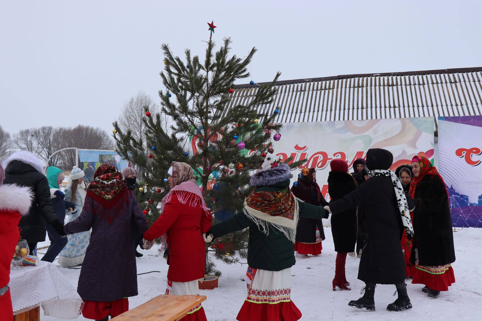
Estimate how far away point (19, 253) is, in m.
2.82
